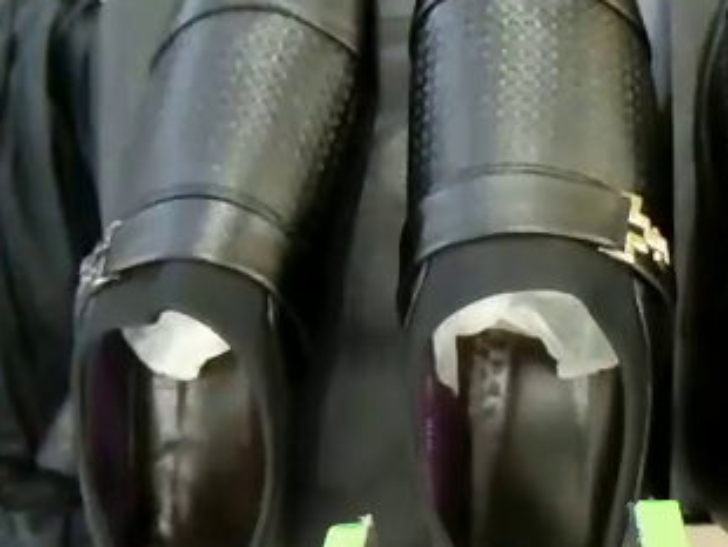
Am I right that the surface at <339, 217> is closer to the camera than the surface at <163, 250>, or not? no
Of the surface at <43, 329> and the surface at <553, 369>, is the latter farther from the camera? no
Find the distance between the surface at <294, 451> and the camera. 276 millimetres
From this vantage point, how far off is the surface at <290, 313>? 253 millimetres
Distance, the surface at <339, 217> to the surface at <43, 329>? 553 millimetres
